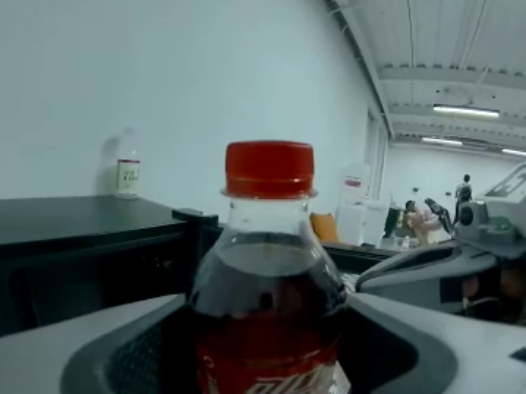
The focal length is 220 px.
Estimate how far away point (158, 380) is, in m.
0.075
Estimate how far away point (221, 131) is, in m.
0.920
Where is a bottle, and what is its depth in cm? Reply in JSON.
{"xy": [270, 295], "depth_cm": 8.3}
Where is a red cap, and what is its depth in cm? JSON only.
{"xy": [265, 169], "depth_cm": 8.8}
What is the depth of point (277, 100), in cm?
122.8
